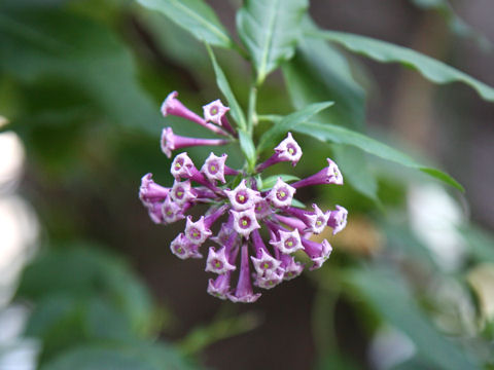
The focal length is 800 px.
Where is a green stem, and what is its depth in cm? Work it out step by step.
Location: (252, 111)
Edge pixels: (250, 137), (253, 84)
Size in pixels = √((253 − 250)² + (137 − 84)²) = 53 px
Actual size ≈ 1.6 cm
Distance = focal length × actual size ÷ size in pixels = 800 × 1.6 ÷ 53 = 24.2 cm
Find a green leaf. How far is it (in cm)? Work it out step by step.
Location: (340, 88)
Edge pixels: (305, 25), (375, 199)
Size in pixels = √((375 − 305)² + (199 − 25)²) = 188 px
Actual size ≈ 6.4 cm
Distance = focal length × actual size ÷ size in pixels = 800 × 6.4 ÷ 188 = 27.2 cm
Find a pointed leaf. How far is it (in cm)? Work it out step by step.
Location: (371, 147)
Edge pixels: (298, 124), (463, 190)
Size in pixels = √((463 − 298)² + (190 − 124)²) = 178 px
Actual size ≈ 5.2 cm
Distance = focal length × actual size ÷ size in pixels = 800 × 5.2 ÷ 178 = 23.4 cm
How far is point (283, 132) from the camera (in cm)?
22.6
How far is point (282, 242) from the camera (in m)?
0.21
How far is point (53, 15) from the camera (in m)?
0.36
